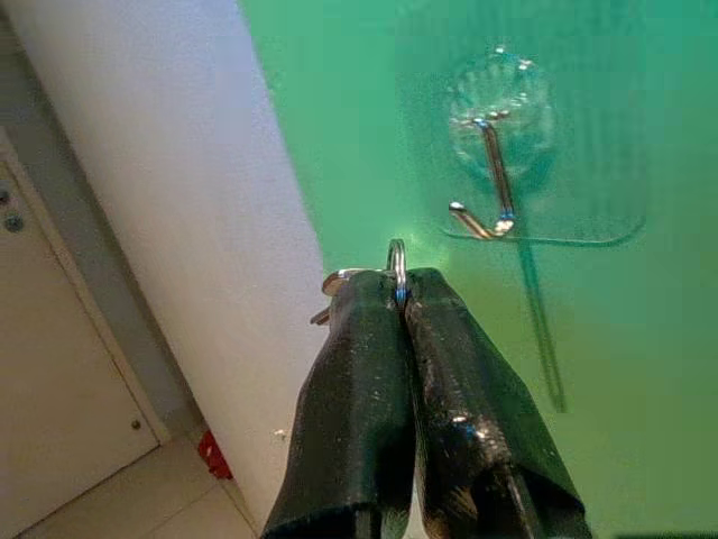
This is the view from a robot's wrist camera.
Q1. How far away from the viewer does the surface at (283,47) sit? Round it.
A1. about 16 centimetres

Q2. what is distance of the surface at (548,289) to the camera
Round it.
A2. about 11 centimetres

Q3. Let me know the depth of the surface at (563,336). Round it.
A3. about 11 centimetres

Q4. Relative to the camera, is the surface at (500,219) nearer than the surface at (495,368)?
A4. no

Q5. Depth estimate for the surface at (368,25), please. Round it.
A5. about 12 centimetres

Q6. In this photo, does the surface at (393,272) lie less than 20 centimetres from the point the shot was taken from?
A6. yes

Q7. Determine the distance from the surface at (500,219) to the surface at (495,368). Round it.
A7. about 5 centimetres

